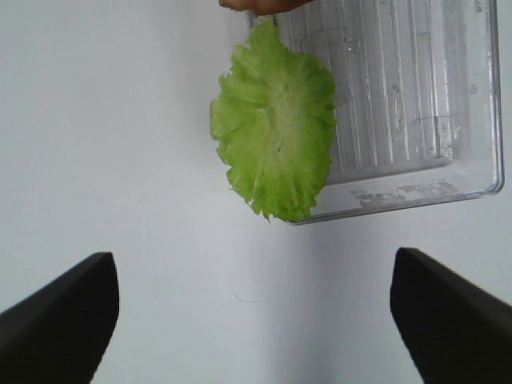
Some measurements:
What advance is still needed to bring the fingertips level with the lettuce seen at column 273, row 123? 12.0 cm.
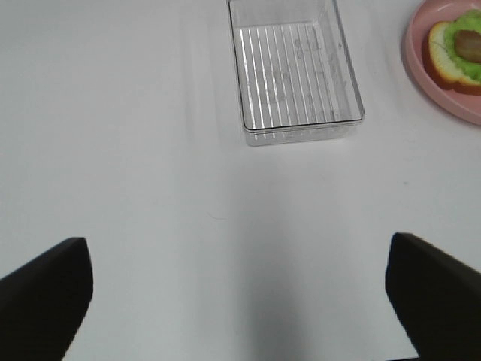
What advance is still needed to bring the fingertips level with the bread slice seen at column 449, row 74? 34.7 cm.
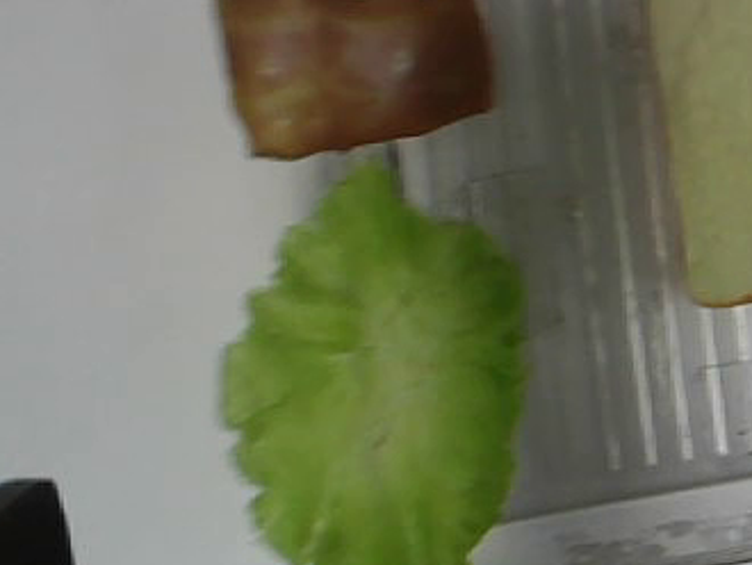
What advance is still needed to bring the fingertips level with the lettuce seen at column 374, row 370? 16.4 cm.
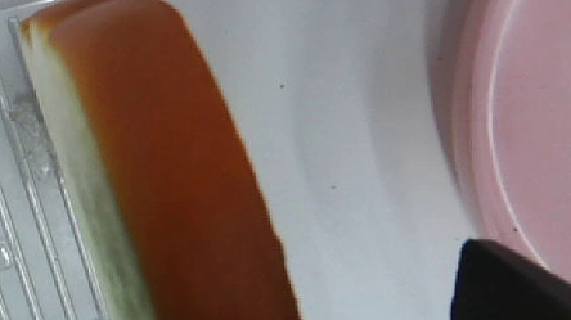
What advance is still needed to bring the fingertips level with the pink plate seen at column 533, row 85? 9.5 cm.
